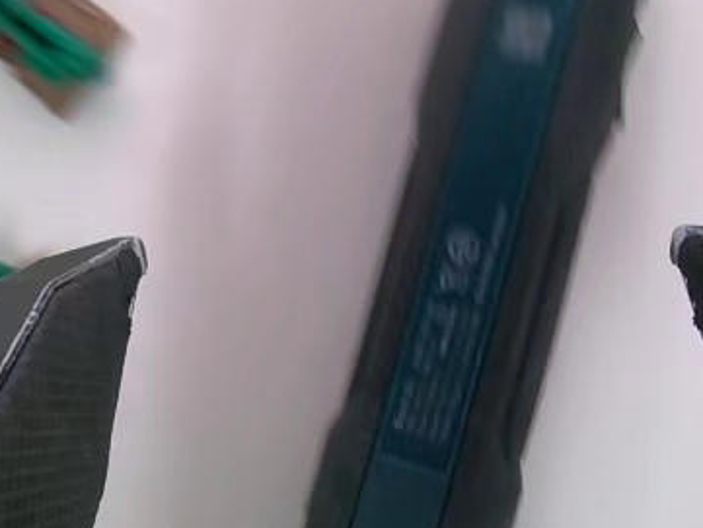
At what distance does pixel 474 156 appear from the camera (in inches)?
5.14

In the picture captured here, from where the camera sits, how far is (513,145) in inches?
5.08

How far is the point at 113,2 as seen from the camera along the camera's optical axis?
165mm

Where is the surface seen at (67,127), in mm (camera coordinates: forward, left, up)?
(166, 63, 30)

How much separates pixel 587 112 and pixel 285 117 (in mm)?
63

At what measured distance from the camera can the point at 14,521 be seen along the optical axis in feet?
0.217

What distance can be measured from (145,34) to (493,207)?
0.088m

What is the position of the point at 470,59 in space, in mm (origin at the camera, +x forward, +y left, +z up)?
(132, -21, 36)

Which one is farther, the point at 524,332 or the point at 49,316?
the point at 524,332

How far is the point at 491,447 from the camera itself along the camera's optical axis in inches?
5.17

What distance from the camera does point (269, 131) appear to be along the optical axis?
6.32 inches

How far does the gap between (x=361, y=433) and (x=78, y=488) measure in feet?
0.207

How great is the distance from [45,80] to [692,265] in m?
0.133

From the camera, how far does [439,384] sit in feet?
0.428

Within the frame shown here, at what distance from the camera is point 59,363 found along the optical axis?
0.246 ft

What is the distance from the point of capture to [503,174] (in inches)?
5.09

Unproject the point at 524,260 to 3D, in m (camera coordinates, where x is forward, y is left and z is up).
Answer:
(0.130, -0.029, 0.001)

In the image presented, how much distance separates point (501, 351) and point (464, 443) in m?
0.017
